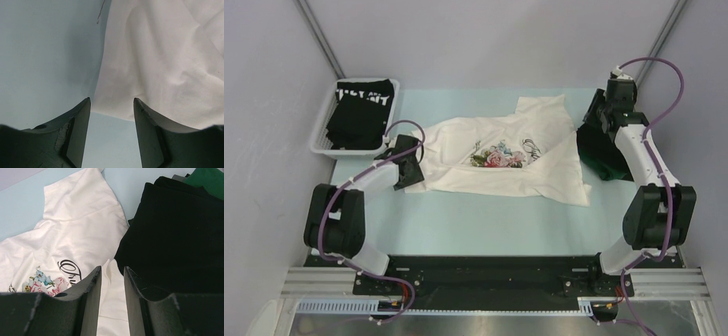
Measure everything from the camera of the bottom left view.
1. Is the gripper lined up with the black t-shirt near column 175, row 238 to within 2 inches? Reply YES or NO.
NO
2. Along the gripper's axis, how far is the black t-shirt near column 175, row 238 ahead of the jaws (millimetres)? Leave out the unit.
61
